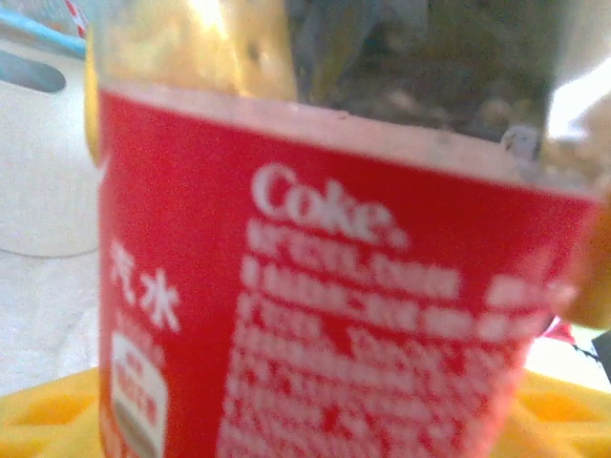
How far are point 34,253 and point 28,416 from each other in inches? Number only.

19.0

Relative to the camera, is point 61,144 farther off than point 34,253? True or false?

false

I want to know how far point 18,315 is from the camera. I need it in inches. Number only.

16.3

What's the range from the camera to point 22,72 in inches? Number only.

11.5

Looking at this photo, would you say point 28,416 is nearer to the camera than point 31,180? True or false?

true

